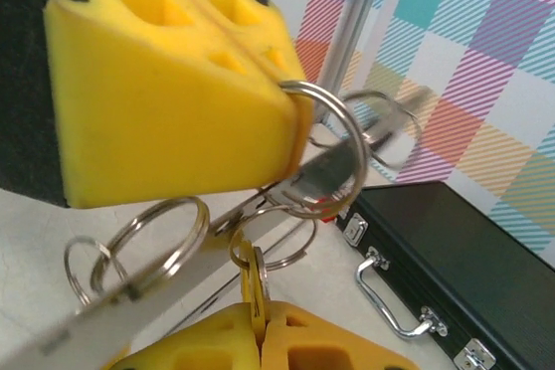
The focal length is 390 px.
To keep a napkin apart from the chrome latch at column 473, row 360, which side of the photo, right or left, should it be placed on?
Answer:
left
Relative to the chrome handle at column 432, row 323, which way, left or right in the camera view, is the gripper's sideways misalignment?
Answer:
left
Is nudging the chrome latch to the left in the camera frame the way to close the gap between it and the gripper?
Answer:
yes
